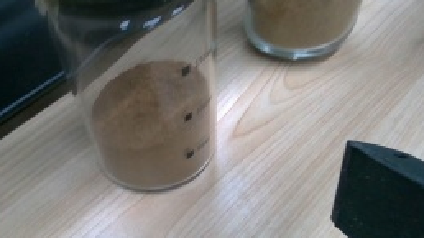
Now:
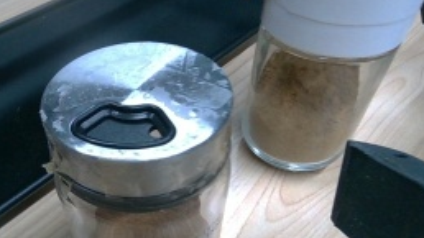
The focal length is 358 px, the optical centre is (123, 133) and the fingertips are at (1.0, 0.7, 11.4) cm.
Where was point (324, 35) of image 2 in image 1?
out of view
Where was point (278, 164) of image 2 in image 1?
[282, 54]
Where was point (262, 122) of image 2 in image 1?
[262, 7]
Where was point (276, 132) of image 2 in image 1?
[277, 14]
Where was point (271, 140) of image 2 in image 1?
[273, 25]
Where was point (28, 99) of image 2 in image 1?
[35, 25]
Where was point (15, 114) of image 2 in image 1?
[24, 38]
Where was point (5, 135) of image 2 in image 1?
[16, 55]
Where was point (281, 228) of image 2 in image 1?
[285, 108]
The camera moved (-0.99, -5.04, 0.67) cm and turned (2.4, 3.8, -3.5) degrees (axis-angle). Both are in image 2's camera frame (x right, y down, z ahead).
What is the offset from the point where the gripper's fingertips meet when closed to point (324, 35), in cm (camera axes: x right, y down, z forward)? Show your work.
Same point in image 1: out of view, so can't triangulate
Depth by eye: about 15.6 cm
Right of the camera = (x - centre x) * depth / focal length = (324 - 123) * 15.6 / 358 = 8.8 cm
Down from the camera = (y - centre y) * depth / focal length = (35 - 133) * 15.6 / 358 = -4.3 cm
From the fingertips = (right, down, depth) - fingertips = (8.8, -4.3, 15.6) - (1.0, 0.7, 11.4) = (7.8, -5.0, 4.2) cm
Would the fingertips close on that exact spot? no
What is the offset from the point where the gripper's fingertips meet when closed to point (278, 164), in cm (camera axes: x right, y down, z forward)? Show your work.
Same point in image 1: (282, 54)
Lens distortion: small
Corrected for the turn = (282, 54) rotated by (-2.4, -3.8, 3.5) degrees = (257, 80)
Disparity in y = 80 - 164 = -84 px
Pixels from centre = 80 - 133 = -53 px
Depth = (focal length * move down - pixels from centre * move ahead) / disparity = (358 * (-5.04) - (-53) * 0.67) / (-84) = (-1804.32 - (-35.51)) / (-84) = -1768.81 / (-84) = 21.1 cm
Right of the camera = (x - centre x) * depth / focal length = (278 - 123) * 21.1 / 358 = 9.1 cm
Down from the camera = (y - centre y) * depth / focal length = (164 - 133) * 21.1 / 358 = 1.8 cm
From the fingertips = (right, down, depth) - fingertips = (9.1, 1.8, 21.1) - (1.0, 0.7, 11.4) = (8.1, 1.1, 9.7) cm
Would the fingertips close on that exact spot? no
